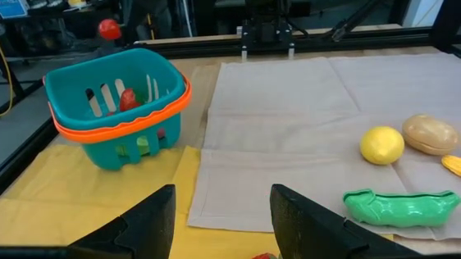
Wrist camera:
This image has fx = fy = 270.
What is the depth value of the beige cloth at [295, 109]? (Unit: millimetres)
It's 427 millimetres away.
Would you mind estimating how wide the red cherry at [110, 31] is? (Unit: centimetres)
About 2.7 centimetres.
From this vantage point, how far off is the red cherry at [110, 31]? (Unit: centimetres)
Depth: 33.2 centimetres.
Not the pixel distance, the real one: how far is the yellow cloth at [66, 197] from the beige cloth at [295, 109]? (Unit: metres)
Looks like 0.357 metres.
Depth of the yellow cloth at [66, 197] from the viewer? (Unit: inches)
I'd estimate 12.8 inches.
